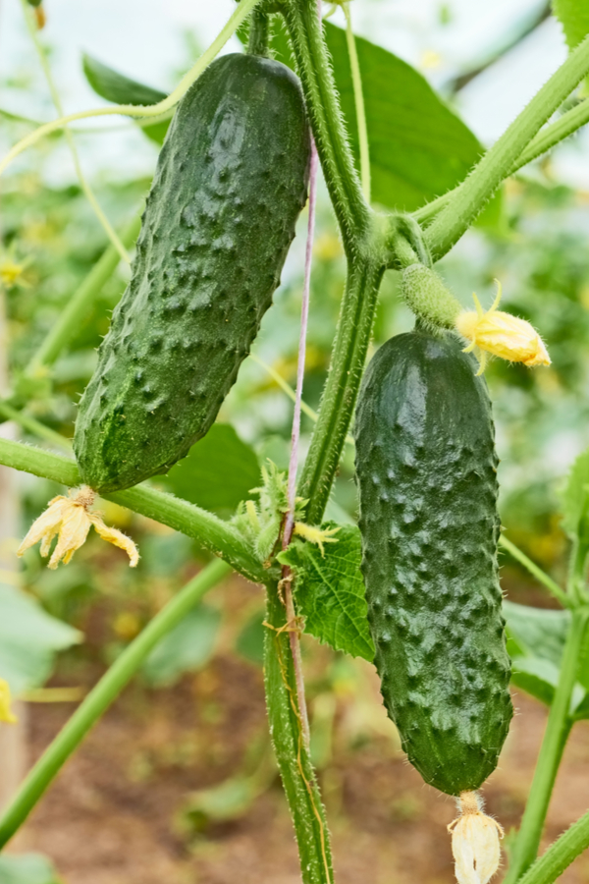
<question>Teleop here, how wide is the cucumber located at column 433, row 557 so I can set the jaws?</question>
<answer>0.031 m</answer>
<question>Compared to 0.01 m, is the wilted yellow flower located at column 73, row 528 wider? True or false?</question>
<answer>true</answer>
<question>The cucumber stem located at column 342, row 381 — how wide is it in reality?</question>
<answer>0.007 m</answer>
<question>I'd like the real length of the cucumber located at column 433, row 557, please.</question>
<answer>0.108 m</answer>
